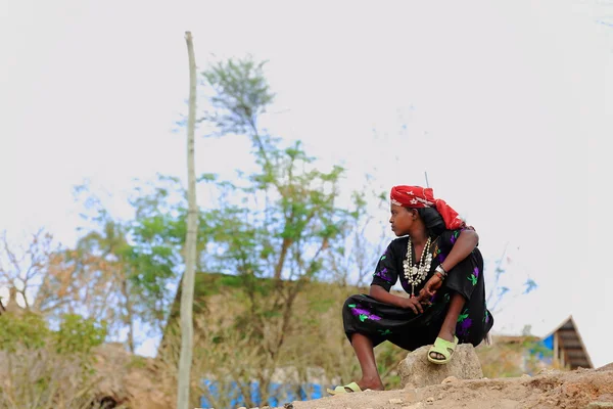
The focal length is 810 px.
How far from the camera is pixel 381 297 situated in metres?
5.06

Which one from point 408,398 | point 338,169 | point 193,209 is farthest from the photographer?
point 338,169

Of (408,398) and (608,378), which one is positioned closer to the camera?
(608,378)

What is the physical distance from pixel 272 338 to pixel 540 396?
14108 millimetres

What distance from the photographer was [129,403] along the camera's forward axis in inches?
690

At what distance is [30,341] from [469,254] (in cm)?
938

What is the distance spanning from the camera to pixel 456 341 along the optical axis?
488 centimetres

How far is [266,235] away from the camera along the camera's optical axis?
60.8 ft

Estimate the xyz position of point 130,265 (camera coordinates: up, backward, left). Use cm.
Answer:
(-149, -1995, 432)

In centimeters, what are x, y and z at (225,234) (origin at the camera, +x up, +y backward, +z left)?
(-68, -1850, 184)

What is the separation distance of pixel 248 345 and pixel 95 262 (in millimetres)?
6201

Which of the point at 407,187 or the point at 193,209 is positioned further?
the point at 193,209

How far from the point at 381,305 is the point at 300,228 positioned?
13.2 m

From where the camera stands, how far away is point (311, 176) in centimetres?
1886

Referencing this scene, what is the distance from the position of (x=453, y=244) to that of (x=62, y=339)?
9119mm

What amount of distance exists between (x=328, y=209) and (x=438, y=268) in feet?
43.8

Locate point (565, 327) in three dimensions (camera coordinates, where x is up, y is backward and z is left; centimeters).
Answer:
(-344, -2273, -723)

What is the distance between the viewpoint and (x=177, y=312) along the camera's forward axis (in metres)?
19.2

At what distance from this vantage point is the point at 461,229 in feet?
16.5

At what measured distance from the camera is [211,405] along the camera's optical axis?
14.8 metres

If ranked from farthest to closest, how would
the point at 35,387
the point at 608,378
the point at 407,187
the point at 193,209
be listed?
the point at 35,387, the point at 193,209, the point at 407,187, the point at 608,378

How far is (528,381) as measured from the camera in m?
4.03

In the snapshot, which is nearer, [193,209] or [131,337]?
[193,209]
